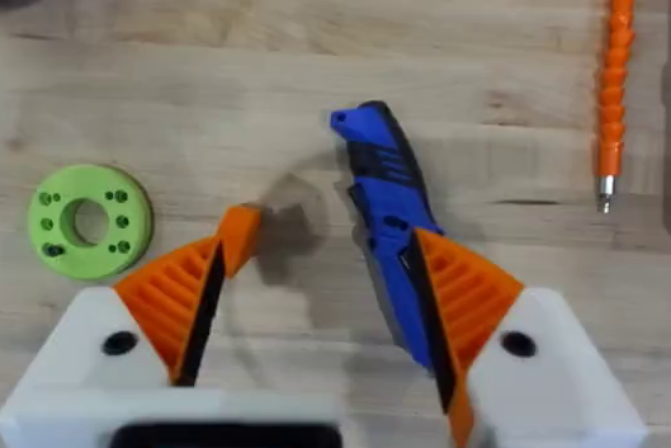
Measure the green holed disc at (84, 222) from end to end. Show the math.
Physical size ≈ 9.2 cm
Endpoints: (28, 222), (151, 222)
Size in pixels = 151 - 28 = 123 px
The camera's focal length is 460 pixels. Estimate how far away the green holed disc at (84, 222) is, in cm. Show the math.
Distance = focal length · physical size / size in pixels = 460 · 9.2 / 123 = 34.4 cm
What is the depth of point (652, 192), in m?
0.364
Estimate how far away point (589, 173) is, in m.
0.364
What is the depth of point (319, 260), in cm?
37.0
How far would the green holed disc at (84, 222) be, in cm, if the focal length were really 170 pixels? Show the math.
Distance = focal length · physical size / size in pixels = 170 · 9.2 / 123 = 12.7 cm
